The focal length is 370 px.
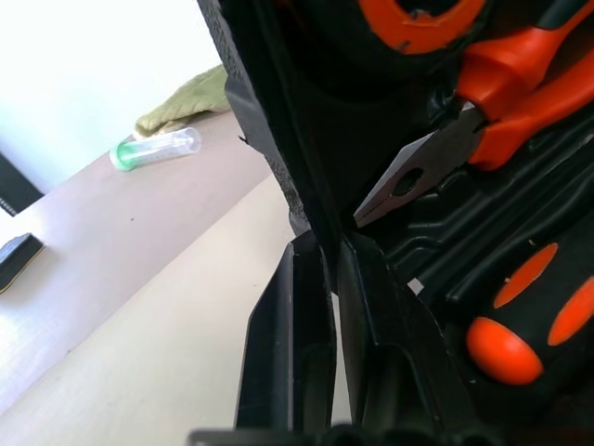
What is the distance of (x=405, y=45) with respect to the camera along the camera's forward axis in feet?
0.223

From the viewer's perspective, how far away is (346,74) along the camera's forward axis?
2.71 inches

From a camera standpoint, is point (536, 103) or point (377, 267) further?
point (536, 103)

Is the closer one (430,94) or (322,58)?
(322,58)

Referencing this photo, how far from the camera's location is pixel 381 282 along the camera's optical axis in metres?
0.071

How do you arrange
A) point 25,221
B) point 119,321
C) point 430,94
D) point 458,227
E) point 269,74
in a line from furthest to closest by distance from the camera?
point 25,221, point 119,321, point 458,227, point 430,94, point 269,74

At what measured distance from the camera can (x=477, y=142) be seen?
0.102m

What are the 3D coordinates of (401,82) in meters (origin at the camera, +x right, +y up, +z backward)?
(0.022, 0.030, -0.077)

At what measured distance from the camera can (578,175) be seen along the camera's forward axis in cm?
11.0

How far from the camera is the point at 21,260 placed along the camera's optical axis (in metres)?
0.257

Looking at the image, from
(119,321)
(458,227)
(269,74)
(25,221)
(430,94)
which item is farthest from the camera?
(25,221)

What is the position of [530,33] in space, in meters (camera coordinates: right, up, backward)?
(0.051, 0.041, -0.078)

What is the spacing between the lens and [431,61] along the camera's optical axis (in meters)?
0.076

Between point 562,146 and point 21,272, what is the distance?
0.324 meters

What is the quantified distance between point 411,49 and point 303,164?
0.030m

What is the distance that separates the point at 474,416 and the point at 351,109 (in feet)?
0.201

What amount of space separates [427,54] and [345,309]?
0.183 ft

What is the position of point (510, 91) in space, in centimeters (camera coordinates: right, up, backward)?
(5.2, 3.2, -8.7)

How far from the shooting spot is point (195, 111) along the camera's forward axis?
348 millimetres

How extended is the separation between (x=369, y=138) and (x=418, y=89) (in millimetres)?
15

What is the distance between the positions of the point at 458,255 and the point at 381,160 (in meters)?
0.043

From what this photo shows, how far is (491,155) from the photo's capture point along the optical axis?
10.8cm

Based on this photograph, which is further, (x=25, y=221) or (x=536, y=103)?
(x=25, y=221)
